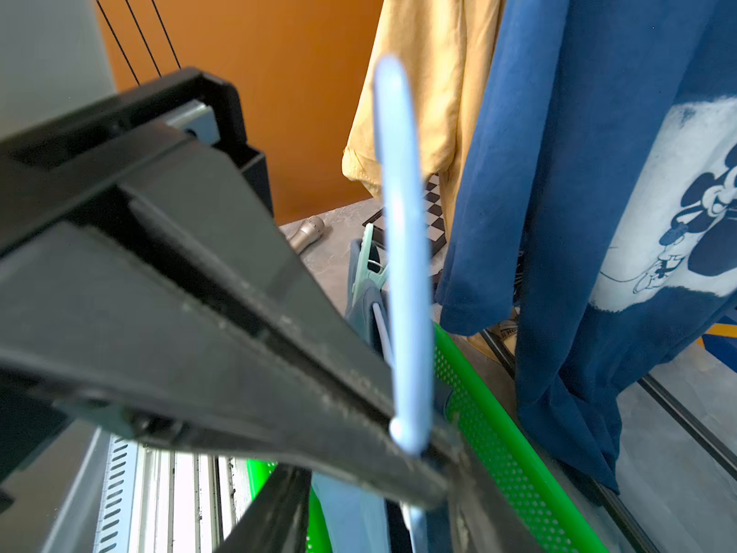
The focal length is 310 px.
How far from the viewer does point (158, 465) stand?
1.401 ft

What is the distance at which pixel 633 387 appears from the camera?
0.437 metres

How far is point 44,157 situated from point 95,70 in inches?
0.83

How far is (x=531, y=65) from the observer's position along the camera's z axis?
13.9 cm

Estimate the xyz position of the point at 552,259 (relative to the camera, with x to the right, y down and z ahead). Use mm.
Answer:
(149, -13, 244)

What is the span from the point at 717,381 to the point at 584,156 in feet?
1.615

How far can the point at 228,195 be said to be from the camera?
0.061 meters

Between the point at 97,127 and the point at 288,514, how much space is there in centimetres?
9.0

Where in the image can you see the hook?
(401, 240)

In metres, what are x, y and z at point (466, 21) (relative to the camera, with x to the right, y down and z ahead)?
(0.072, -0.174, 0.220)

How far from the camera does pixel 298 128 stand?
68.3cm

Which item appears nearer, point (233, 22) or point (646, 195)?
point (646, 195)

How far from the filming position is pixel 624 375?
40.7cm

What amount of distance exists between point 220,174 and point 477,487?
84 mm

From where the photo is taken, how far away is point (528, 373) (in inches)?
13.12

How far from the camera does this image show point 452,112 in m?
0.257

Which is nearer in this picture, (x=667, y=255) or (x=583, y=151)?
(x=583, y=151)

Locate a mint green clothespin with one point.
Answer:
[364,269]

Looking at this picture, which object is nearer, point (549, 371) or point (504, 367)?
point (549, 371)
